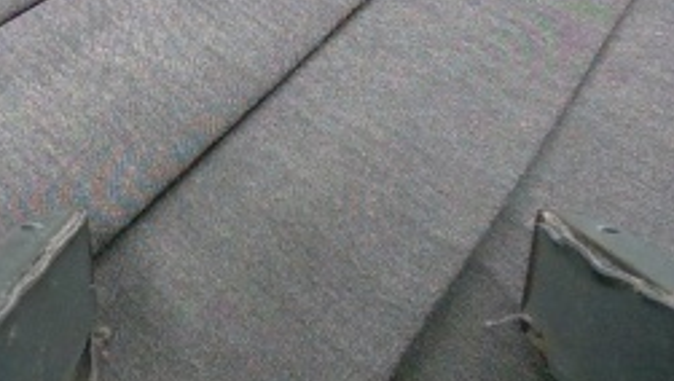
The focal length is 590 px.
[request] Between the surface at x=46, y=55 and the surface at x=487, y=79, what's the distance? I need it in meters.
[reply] approximately 0.099 meters
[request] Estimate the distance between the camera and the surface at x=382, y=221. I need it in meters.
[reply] approximately 0.114 meters
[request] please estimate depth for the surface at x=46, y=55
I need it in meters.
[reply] approximately 0.125 meters
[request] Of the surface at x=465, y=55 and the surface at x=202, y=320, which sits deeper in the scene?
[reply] the surface at x=465, y=55
